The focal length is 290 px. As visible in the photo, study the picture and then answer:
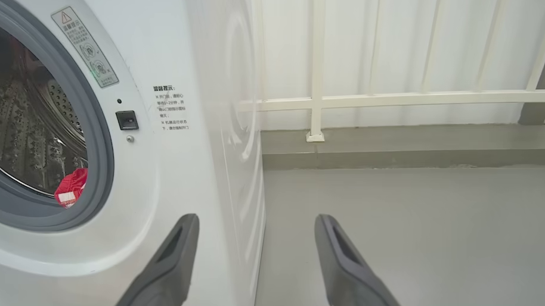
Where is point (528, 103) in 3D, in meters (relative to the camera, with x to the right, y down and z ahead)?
(0.948, -0.184, 1.148)

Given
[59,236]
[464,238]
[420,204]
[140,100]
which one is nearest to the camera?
[140,100]

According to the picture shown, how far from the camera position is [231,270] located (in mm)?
384

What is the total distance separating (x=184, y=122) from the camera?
0.953ft

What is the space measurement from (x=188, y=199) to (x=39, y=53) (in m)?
0.218

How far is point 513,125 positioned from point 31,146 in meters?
1.519

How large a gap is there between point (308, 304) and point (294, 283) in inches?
2.28

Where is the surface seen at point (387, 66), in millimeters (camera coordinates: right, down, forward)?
(394, -298, 1065)

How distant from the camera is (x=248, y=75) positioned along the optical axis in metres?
0.507

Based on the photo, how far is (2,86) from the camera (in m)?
0.550

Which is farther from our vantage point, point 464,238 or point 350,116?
point 350,116

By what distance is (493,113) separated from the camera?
1.152 meters

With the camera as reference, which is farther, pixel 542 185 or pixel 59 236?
pixel 542 185

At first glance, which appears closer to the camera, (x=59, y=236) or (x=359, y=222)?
(x=59, y=236)

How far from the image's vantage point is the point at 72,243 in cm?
40.4

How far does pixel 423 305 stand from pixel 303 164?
57.9cm

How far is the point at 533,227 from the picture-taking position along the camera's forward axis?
29.68 inches

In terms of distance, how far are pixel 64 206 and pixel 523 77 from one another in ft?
4.611

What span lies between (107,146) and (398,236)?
0.704 meters

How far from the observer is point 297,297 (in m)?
0.607

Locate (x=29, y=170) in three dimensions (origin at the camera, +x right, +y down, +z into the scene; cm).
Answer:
(-50.1, 3.4, 54.6)

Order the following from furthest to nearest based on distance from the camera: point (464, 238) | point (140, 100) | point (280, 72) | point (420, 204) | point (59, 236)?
point (280, 72)
point (420, 204)
point (464, 238)
point (59, 236)
point (140, 100)

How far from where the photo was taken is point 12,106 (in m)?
0.567
